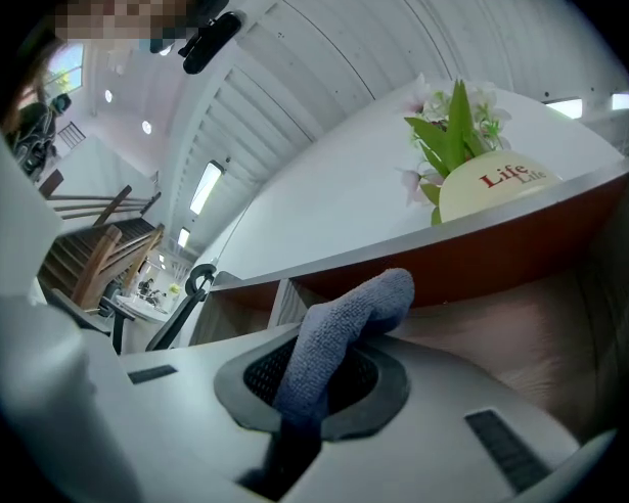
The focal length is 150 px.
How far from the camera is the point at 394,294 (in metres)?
0.078

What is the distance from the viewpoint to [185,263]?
348.6cm

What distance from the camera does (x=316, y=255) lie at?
0.361m

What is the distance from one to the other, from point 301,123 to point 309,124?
77 millimetres

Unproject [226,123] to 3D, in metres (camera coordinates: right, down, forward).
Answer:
(-0.932, -1.343, 1.220)

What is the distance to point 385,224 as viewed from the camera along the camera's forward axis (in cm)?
26.9

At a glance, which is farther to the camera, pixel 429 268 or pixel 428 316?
pixel 428 316

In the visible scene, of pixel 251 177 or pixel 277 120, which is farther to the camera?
pixel 251 177

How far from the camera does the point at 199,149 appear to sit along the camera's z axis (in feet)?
4.847

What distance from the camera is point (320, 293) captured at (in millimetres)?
160

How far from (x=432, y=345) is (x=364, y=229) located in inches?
8.87

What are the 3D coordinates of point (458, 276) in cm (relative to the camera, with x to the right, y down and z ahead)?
(10.9, 1.9, 9.1)

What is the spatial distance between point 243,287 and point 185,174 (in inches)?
106.10

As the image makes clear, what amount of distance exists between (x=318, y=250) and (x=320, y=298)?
0.670ft

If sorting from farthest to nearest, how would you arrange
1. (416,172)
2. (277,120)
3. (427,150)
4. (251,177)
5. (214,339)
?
(251,177)
(277,120)
(214,339)
(416,172)
(427,150)

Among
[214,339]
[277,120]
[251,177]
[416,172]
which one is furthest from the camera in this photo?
[251,177]

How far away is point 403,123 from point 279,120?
50.02 inches

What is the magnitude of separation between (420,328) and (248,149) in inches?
79.61

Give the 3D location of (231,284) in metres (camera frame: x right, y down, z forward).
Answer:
(-0.137, 0.055, 0.236)

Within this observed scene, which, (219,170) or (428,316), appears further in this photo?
(219,170)

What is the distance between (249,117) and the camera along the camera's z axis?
1.174m

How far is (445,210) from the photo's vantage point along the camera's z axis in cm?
11.9

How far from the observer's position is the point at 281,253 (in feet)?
1.599
